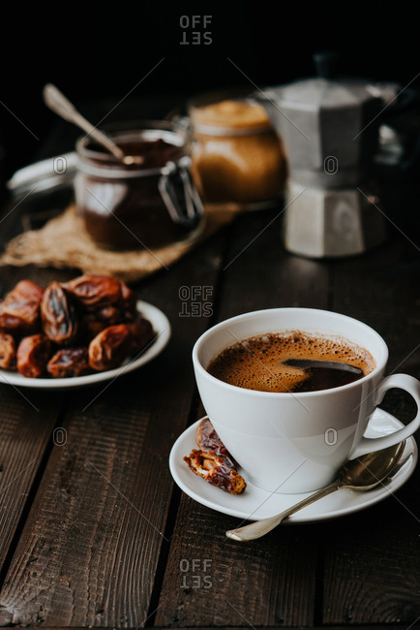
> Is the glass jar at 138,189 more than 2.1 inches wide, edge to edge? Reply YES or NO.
YES
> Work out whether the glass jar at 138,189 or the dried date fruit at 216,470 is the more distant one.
the glass jar
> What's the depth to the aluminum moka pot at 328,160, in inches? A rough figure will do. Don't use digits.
thirty-seven inches
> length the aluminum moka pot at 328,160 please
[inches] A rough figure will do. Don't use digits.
six inches
